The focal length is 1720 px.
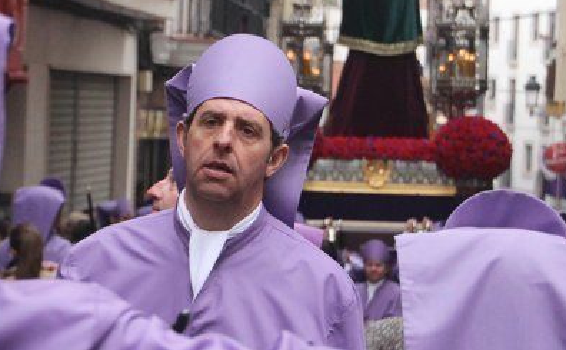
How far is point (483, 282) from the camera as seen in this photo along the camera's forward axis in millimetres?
3237

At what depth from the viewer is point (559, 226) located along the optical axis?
12.7 ft

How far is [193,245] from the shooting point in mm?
4628

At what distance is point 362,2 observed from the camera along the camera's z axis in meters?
16.8

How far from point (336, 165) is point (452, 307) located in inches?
411

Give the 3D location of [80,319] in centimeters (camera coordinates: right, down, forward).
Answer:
(-23, 16, 194)

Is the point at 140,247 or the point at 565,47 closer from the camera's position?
the point at 140,247

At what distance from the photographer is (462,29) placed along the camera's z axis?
22.6m

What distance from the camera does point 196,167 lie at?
4.65m

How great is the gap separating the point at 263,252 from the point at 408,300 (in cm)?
136

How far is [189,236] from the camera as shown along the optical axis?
15.3 ft

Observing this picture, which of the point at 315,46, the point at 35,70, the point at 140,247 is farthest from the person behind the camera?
the point at 315,46

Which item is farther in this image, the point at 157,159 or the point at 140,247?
the point at 157,159

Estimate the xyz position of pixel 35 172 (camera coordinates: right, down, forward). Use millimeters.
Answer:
(-2559, -29, 17661)

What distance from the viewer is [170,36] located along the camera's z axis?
26.2 meters

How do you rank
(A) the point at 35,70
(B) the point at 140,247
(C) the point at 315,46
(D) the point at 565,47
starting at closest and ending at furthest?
(B) the point at 140,247
(A) the point at 35,70
(C) the point at 315,46
(D) the point at 565,47

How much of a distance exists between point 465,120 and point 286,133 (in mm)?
7905

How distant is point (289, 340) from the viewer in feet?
6.42

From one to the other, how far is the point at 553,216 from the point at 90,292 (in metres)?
2.08

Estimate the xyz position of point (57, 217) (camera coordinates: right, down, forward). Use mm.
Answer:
(-1683, 321, 12804)

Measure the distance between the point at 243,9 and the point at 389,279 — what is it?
2176 centimetres

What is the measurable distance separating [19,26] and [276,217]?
9.97 m

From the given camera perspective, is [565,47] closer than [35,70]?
No
